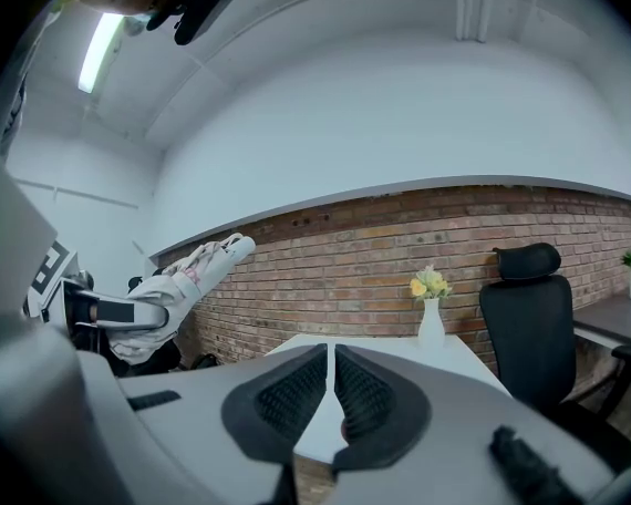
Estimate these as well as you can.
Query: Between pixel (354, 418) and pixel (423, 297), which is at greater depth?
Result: pixel (423, 297)
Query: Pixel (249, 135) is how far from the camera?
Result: 1019mm
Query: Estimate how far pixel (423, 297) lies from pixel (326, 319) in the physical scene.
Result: 496mm
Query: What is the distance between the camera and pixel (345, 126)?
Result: 740mm
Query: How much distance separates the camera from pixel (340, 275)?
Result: 829mm
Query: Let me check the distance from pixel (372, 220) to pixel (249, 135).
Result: 1020mm
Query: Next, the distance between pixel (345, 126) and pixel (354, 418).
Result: 1005mm
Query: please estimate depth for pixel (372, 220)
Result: 791mm
